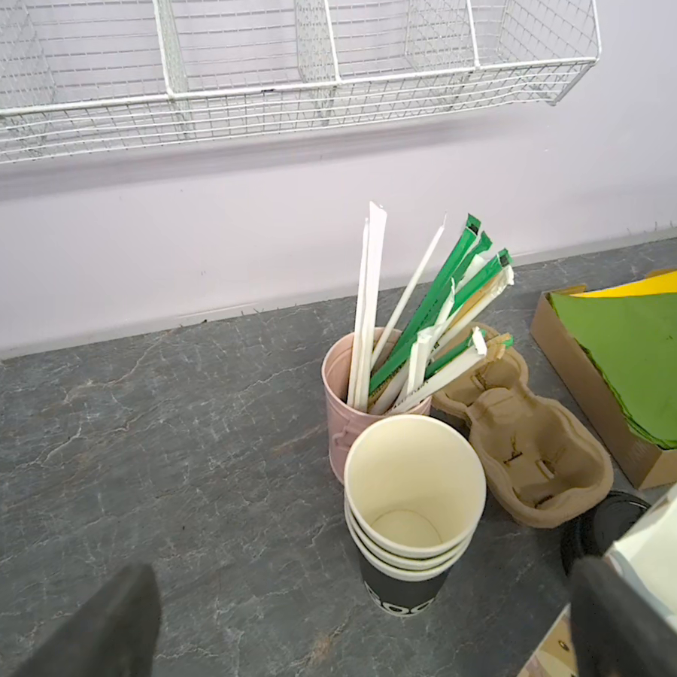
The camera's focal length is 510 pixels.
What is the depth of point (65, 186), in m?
0.526
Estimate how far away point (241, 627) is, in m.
0.389
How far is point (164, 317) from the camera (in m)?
0.648
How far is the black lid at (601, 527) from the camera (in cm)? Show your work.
Actual size ~ 8.0 cm
Endpoints: (560, 558), (640, 498)
Size in pixels = sqrt((640 - 560)**2 + (558 - 498)**2) = 100 px
Distance = focal length * actual size / size in pixels = 510 * 8.0 / 100 = 40.8 cm
